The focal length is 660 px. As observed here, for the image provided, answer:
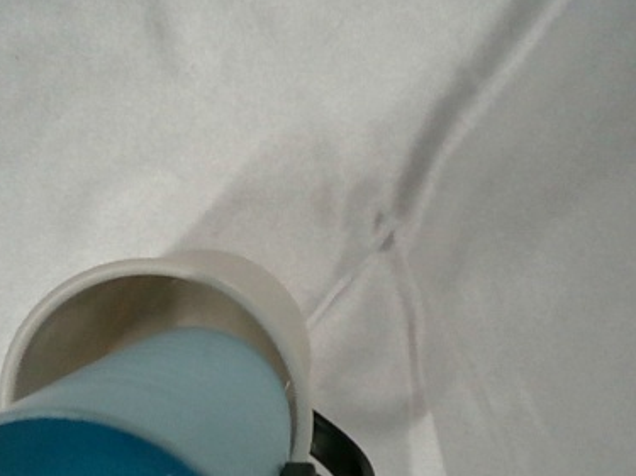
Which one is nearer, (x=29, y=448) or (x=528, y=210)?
(x=29, y=448)

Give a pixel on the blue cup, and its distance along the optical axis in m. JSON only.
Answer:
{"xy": [112, 451], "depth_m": 0.189}

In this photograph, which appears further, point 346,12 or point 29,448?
point 346,12

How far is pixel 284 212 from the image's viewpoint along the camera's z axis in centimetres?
27.3

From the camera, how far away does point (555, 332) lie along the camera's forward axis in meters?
0.272

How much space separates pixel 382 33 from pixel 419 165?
5.5cm

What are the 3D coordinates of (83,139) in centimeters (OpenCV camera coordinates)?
(-9.7, -4.1, 27.4)

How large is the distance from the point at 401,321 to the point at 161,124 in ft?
0.420

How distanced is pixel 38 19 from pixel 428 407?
22.8cm

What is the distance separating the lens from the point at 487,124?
0.876 ft

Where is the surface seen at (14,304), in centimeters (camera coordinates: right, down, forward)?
(-13.0, 2.9, 28.1)

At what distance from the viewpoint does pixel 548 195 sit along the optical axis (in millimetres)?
268

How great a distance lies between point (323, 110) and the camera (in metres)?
0.269

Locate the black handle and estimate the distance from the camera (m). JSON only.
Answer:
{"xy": [348, 473], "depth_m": 0.246}

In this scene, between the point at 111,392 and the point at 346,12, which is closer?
the point at 111,392

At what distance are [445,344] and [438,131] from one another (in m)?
0.088

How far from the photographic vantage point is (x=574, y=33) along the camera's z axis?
0.263 metres

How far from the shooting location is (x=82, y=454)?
0.180 metres

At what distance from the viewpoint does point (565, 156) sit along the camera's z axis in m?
0.267
